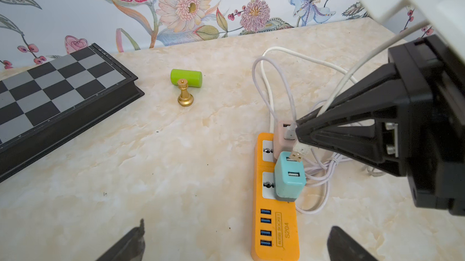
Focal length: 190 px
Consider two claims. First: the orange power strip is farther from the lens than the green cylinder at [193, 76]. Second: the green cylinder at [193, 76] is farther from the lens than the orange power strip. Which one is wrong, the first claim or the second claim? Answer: The first claim
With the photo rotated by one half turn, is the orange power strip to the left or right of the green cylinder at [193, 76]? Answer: Left
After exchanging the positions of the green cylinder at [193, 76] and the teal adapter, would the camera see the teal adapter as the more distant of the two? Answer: Yes
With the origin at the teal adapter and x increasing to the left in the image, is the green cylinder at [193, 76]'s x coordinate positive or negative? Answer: Positive
